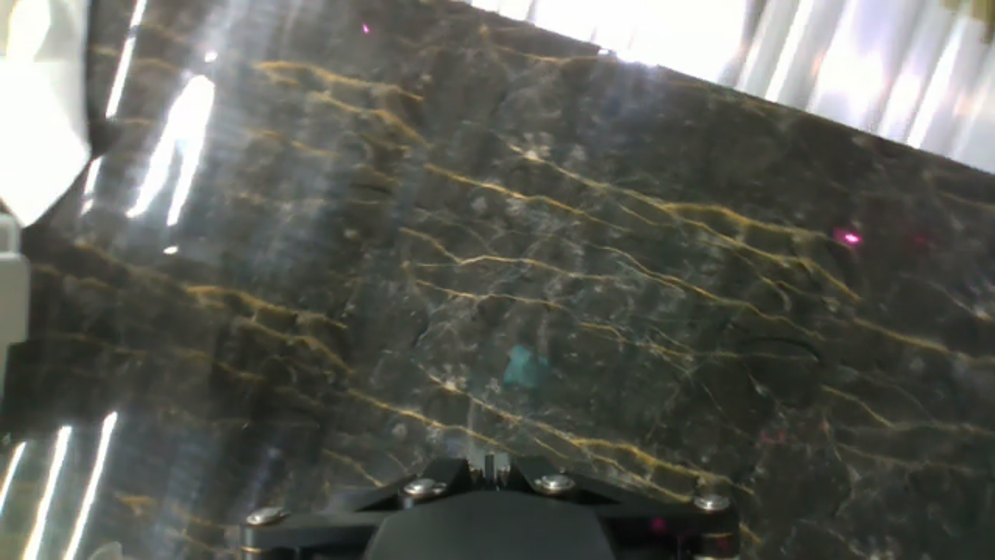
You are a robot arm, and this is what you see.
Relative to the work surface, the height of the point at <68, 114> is 2.4 cm.
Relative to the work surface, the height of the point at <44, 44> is 2.9 cm.
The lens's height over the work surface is 41.3 cm.
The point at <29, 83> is 3.6 cm above the work surface.
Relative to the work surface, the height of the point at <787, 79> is 0.0 cm.
